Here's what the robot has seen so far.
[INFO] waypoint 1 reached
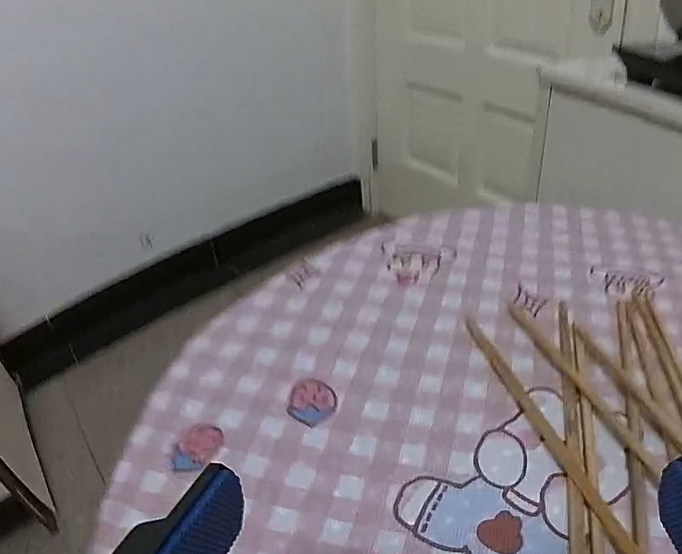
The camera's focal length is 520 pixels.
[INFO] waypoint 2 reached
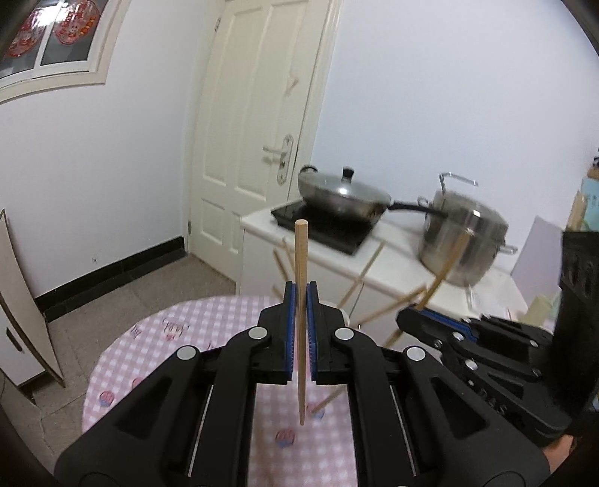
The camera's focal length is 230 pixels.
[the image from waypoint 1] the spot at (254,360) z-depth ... 30 centimeters.
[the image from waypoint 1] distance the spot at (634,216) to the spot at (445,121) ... 112 centimeters.
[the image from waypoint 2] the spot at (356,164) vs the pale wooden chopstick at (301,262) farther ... The spot at (356,164).
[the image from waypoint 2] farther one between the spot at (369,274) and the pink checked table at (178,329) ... The spot at (369,274).
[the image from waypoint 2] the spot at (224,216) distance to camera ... 143 centimeters.
